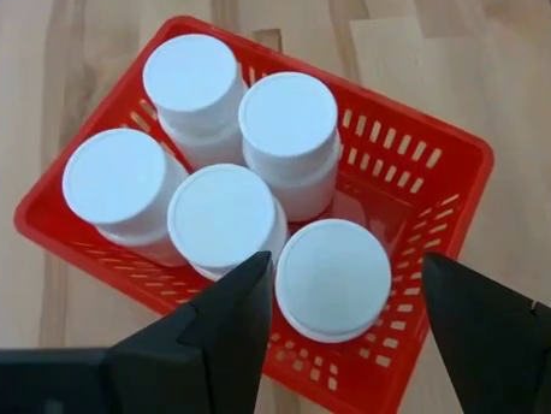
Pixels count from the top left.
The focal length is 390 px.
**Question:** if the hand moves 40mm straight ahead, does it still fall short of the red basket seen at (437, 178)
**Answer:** Yes

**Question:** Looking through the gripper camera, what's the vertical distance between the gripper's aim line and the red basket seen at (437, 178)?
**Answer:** Up 6mm

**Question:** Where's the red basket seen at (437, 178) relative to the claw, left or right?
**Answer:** Right

